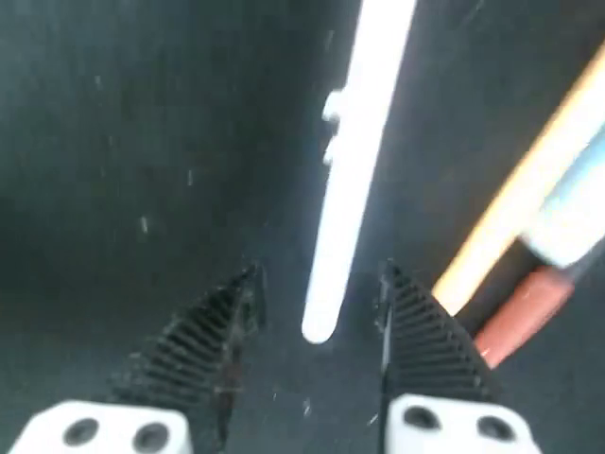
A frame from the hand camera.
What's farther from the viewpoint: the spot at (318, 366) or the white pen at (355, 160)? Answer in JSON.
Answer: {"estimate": "spot at (318, 366)"}
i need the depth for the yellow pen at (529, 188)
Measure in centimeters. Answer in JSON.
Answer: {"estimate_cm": 13.4}
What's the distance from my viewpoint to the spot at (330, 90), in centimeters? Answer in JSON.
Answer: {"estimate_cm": 12.8}
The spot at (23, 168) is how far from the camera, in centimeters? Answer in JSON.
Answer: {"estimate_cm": 13.7}
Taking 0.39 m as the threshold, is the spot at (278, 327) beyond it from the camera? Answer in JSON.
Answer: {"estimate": false}
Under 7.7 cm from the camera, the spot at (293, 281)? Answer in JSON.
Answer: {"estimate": false}
